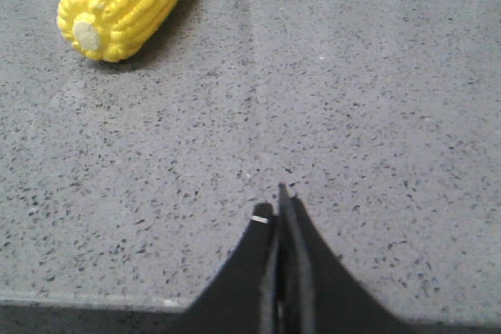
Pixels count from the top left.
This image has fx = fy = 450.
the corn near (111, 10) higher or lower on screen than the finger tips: higher
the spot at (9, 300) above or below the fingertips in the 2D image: below
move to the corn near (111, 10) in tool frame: left: 0.09 m, up: 0.04 m, forward: 0.16 m
